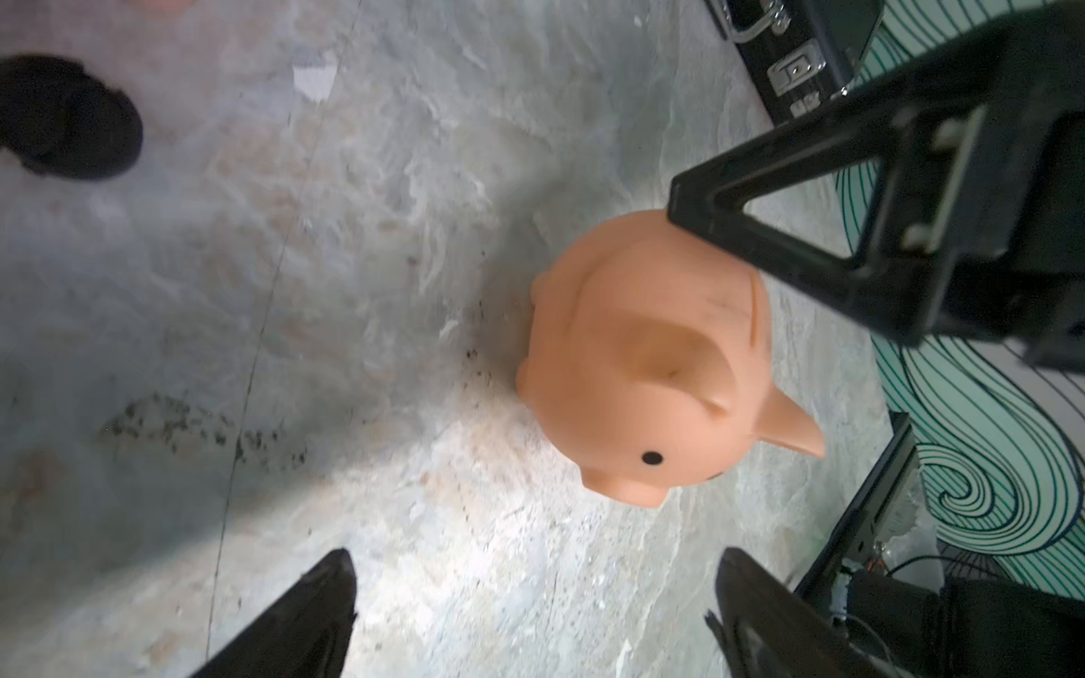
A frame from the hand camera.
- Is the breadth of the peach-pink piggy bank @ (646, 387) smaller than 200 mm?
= yes
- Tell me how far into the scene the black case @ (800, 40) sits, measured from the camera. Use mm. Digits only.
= 334
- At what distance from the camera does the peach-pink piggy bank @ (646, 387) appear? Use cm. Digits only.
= 12.8
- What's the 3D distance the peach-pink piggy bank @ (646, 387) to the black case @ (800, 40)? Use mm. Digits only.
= 389
